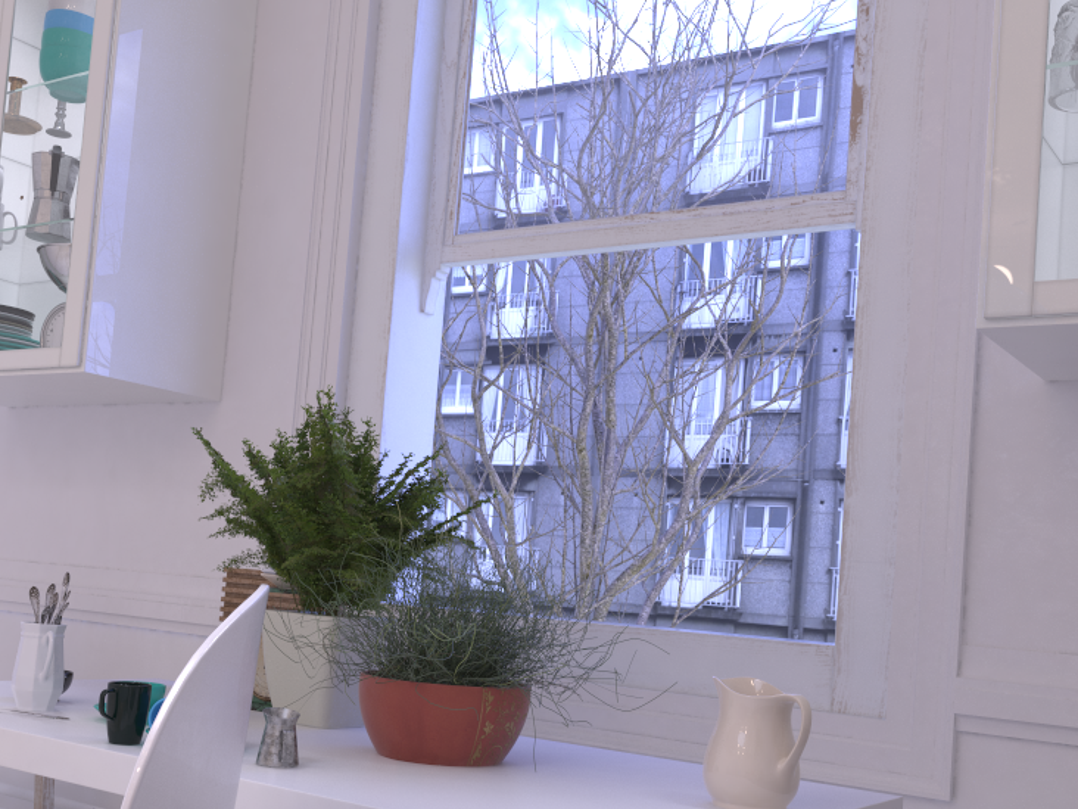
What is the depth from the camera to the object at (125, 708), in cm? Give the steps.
Opposite edges: (125, 680), (125, 745)
Actual size parallel to the image plane ≈ 8.3 cm
Size in the image = 745 - 680 = 65 px
Focal length ≈ 1310 px
Depth = focal length * actual size / size in the image = 1310 * 8.3 / 65 = 167.3 cm
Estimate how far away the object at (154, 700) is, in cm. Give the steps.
Opposite edges: (98, 700), (166, 694)
Actual size parallel to the image plane ≈ 10.0 cm
Size in the image = sqrt((166 - 98)^2 + (700 - 694)^2) = 68 px
Depth = focal length * actual size / size in the image = 1310 * 10.0 / 68 = 192.6 cm
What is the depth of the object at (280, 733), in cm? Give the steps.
Opposite edges: (277, 707), (277, 768)
Actual size parallel to the image plane ≈ 7.4 cm
Size in the image = 768 - 707 = 61 px
Depth = focal length * actual size / size in the image = 1310 * 7.4 / 61 = 158.9 cm
